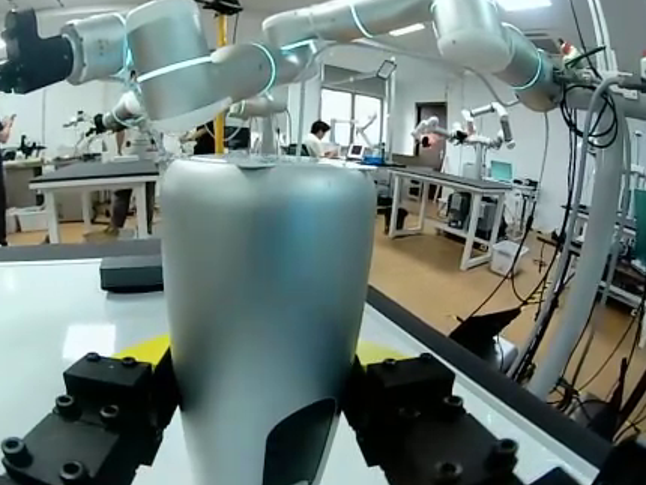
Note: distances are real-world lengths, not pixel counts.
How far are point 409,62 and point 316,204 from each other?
627.7 centimetres

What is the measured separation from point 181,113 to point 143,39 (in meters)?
0.105

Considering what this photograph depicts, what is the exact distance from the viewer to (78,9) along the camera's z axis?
1.981 m

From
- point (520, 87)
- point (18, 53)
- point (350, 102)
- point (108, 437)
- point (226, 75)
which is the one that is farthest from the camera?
point (350, 102)

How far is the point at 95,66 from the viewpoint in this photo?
0.283 meters

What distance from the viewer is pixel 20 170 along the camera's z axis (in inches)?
91.15

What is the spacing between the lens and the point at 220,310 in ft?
0.230

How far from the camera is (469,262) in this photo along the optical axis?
8.871ft

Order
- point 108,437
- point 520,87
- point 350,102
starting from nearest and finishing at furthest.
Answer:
point 108,437 < point 520,87 < point 350,102

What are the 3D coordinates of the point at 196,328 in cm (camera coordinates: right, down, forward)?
(-3.1, 2.2, 7.3)

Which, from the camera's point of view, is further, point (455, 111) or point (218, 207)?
point (455, 111)

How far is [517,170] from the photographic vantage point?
14.649ft

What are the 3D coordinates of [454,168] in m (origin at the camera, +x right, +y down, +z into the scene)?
(2.567, -1.345, 5.625)

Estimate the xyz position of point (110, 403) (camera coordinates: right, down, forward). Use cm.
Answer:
(-5.2, 4.3, 6.1)

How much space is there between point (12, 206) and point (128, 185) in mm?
2841

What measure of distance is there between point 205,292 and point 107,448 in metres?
0.045

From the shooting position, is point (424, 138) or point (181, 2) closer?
point (181, 2)

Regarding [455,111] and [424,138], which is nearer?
[424,138]

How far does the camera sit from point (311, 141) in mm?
3744

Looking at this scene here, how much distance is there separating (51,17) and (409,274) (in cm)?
465.1

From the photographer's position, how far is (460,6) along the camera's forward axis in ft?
1.185

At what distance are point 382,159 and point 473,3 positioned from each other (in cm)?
404.5

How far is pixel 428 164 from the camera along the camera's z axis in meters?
5.756
